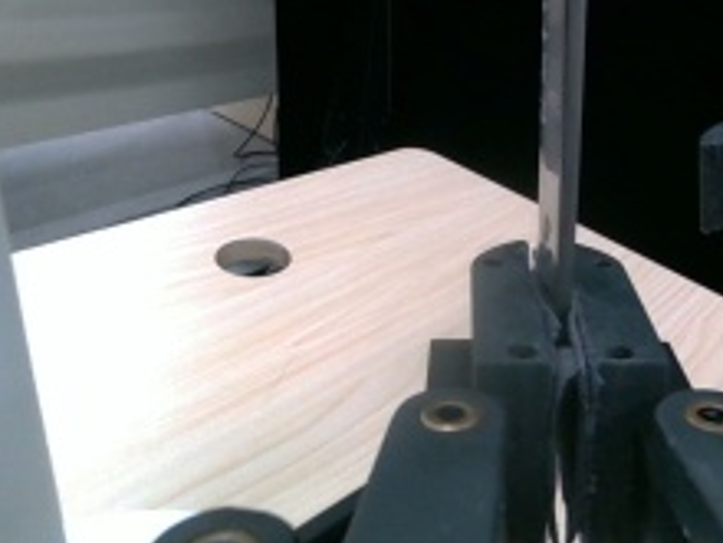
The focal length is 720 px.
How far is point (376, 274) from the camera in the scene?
0.50 m

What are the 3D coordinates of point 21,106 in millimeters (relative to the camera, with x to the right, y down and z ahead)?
(-644, -318, 1478)

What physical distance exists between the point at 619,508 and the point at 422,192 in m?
0.55

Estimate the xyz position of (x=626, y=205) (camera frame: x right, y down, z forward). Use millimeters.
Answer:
(425, -106, 1095)

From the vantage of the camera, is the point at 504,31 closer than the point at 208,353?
No

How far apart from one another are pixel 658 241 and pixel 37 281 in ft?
2.95

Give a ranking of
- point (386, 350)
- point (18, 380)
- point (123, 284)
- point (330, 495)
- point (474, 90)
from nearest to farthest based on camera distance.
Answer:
point (18, 380)
point (330, 495)
point (386, 350)
point (123, 284)
point (474, 90)

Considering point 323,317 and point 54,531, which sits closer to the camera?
point 54,531

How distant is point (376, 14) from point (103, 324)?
110.9 centimetres

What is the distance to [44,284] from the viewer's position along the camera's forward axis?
459mm

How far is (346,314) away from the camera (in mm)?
456

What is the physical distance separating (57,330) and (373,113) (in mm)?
1160

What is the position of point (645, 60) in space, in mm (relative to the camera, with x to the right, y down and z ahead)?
(417, -310, 993)

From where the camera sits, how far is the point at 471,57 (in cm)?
129.6

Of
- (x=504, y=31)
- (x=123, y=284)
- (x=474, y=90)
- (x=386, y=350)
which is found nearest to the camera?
(x=386, y=350)

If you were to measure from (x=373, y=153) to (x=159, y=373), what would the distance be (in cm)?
120.9

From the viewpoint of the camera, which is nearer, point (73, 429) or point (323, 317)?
point (73, 429)

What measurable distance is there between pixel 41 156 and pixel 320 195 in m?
1.48

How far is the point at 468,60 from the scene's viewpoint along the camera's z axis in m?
1.31

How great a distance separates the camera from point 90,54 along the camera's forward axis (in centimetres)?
151.6

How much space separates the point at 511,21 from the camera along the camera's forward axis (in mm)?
1202

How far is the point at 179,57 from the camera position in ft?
5.42

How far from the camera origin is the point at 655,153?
1026mm
